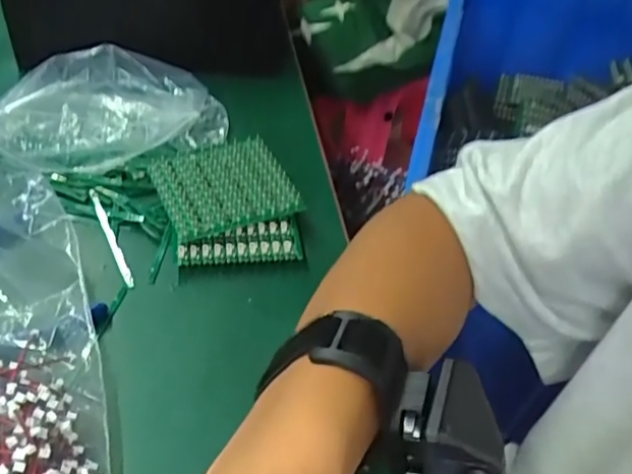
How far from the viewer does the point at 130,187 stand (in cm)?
42.1

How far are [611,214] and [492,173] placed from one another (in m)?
0.067

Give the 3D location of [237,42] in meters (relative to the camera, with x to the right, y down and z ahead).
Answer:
(-0.095, -0.235, 0.713)

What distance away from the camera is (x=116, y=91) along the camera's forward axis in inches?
17.37

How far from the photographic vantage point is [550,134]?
0.312 meters

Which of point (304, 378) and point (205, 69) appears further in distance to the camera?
point (205, 69)

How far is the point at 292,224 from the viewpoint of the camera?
39.9 cm

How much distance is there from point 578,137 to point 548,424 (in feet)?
0.568

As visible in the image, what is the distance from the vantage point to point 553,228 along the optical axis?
0.960 ft

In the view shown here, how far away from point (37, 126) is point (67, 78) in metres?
0.046

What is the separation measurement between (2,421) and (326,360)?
150mm

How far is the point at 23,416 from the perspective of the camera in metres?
0.261

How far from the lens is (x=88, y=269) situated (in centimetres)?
37.0

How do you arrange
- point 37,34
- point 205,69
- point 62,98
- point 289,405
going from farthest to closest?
point 205,69
point 37,34
point 62,98
point 289,405

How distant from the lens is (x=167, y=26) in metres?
0.770

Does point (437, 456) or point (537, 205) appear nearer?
point (437, 456)

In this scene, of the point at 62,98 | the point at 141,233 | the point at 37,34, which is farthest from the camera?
the point at 37,34

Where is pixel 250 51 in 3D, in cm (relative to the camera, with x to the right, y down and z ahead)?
(-7.8, -22.2, 70.8)

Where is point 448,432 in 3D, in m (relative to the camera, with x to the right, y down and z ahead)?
(0.048, 0.071, 0.215)

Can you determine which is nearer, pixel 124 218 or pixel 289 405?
pixel 289 405

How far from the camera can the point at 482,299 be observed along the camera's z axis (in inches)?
13.26

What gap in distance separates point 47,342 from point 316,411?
0.606 feet

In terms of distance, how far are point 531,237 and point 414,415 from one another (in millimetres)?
121
